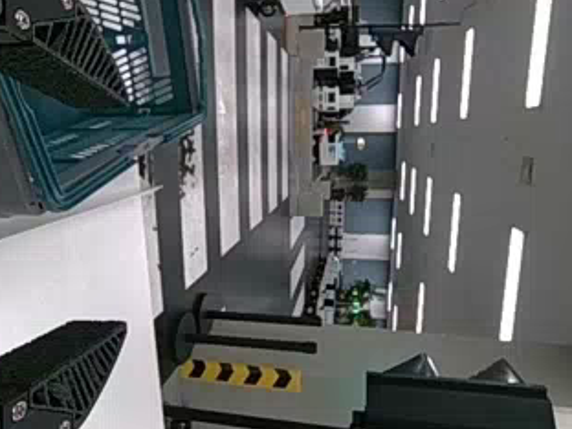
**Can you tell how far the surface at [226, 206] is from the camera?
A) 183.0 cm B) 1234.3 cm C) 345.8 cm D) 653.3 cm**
C

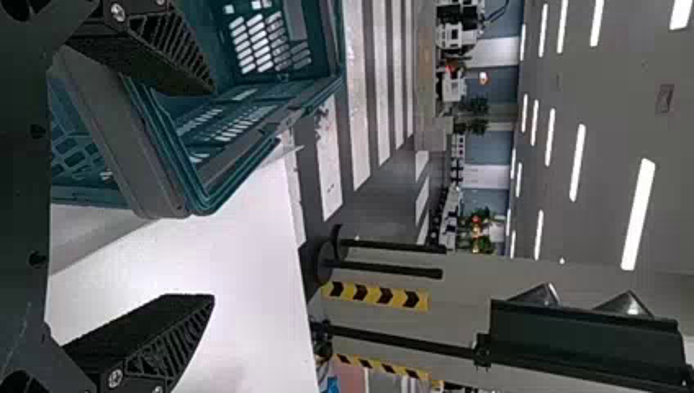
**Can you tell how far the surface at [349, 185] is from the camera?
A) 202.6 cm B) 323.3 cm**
B

